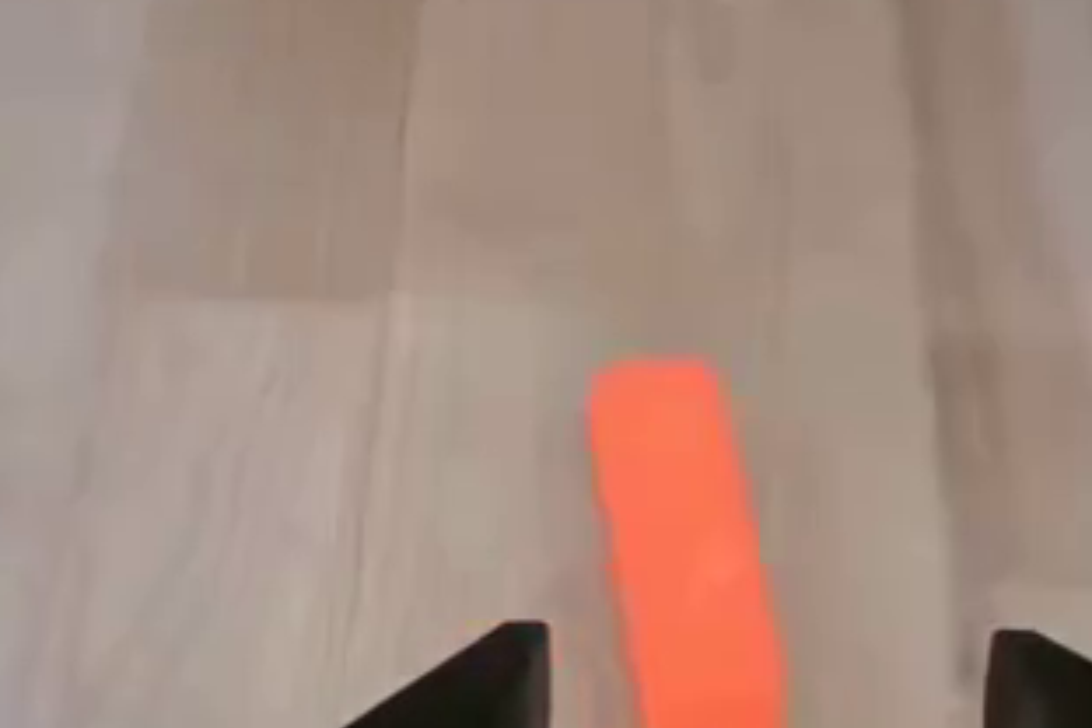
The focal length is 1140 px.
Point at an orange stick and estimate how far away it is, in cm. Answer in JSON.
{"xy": [691, 551], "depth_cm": 17.5}
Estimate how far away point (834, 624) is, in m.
0.180
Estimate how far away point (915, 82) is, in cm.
22.6
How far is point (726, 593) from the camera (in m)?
0.174
